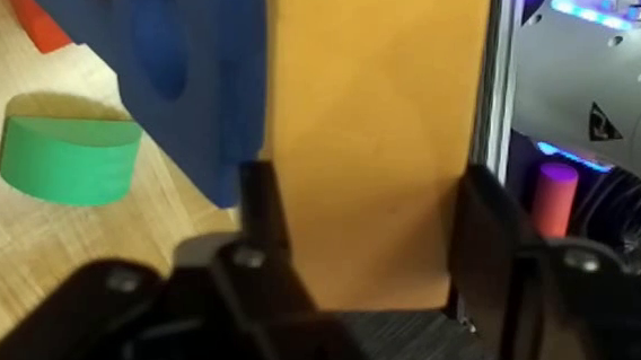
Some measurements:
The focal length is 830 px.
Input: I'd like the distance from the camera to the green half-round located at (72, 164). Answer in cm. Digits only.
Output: 44.6
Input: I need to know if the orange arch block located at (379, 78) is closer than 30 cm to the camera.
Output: Yes
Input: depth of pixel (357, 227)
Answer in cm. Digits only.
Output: 17.8
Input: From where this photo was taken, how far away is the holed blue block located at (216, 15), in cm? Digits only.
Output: 19.2
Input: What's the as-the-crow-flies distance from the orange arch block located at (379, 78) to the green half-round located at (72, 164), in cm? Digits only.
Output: 31.7
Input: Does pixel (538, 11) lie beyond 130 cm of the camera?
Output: No
